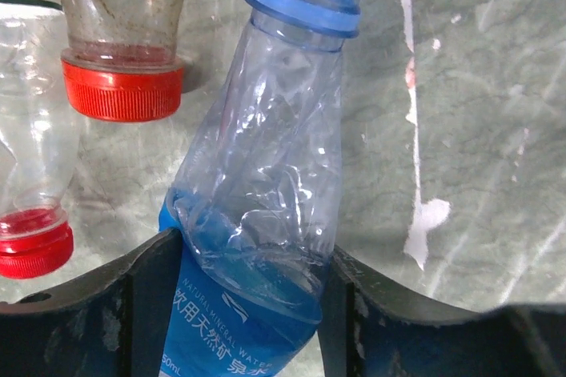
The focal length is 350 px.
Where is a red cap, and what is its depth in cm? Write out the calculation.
Position in the image: (123, 98)
Opposite edges: (66, 89), (180, 96)
Size in pixels = sqrt((180 - 66)**2 + (96 - 89)**2) = 114 px
Real size ~ 3.8 cm
Distance from the camera = focal length * real size / size in pixels = 350 * 3.8 / 114 = 11.7 cm
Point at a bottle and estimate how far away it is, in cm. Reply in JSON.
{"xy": [250, 204], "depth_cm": 12.2}
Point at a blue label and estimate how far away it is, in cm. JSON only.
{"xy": [234, 342], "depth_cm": 13.1}
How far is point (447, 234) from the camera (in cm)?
14.3
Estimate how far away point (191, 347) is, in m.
0.14
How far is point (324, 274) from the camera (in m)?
0.12
